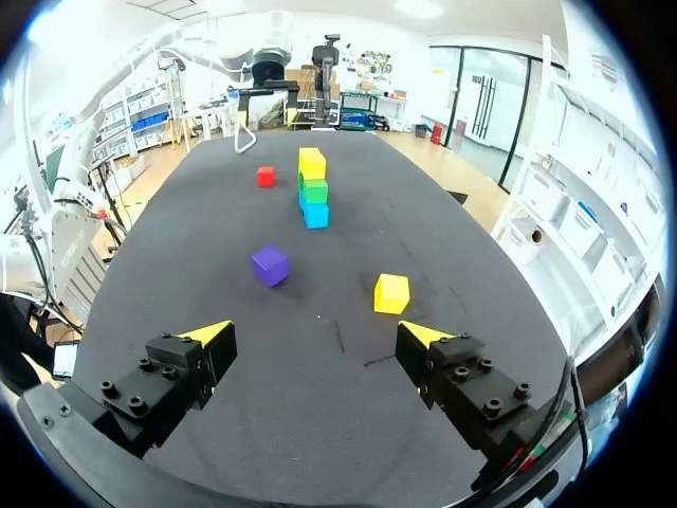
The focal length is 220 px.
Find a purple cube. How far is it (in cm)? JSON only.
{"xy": [269, 261], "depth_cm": 22.9}
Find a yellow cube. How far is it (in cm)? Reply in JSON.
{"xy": [391, 291], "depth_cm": 20.8}
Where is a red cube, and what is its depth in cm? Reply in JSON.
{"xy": [267, 174], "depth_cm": 40.0}
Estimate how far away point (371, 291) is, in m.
0.24
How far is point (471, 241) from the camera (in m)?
0.32
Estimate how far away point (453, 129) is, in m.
3.36
